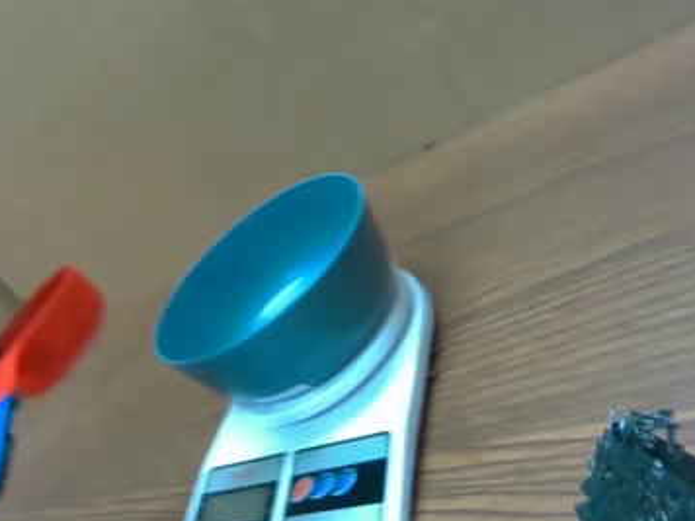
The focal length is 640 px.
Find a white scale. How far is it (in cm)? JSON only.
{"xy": [301, 498], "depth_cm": 34.1}
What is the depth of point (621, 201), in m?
0.39
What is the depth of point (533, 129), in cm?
53.6
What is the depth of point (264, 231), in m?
0.48
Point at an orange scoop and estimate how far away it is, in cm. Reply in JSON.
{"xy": [49, 332], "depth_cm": 25.7}
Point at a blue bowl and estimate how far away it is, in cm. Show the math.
Location: (305, 309)
Opposite edges: (199, 379), (372, 218)
Size in the image = √((372 - 199)² + (379 - 218)²) = 236 px
True size ≈ 13.5 cm
Depth = focal length × true size / size in the image = 640 × 13.5 / 236 = 36.6 cm
